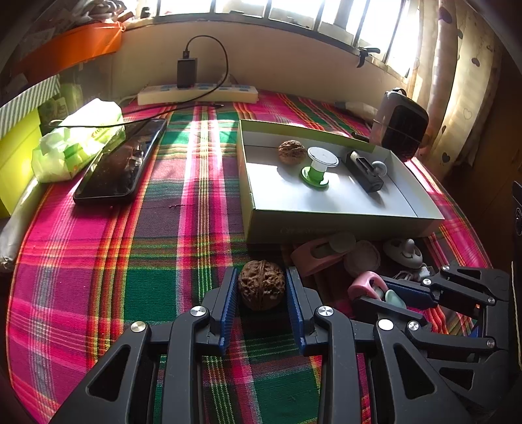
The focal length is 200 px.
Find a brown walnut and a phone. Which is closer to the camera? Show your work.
Brown walnut: pixel (261, 288), depth ≈ 10.6 cm
Phone: pixel (120, 163), depth ≈ 17.1 cm
Depths: 10.6 < 17.1
Answer: brown walnut
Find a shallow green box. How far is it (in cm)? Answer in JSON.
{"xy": [342, 224], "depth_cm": 13.9}
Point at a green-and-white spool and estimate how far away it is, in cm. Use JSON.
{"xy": [318, 167], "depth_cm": 19.1}
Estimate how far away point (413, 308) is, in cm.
11.1
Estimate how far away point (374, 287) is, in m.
0.122
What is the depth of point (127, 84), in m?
0.346
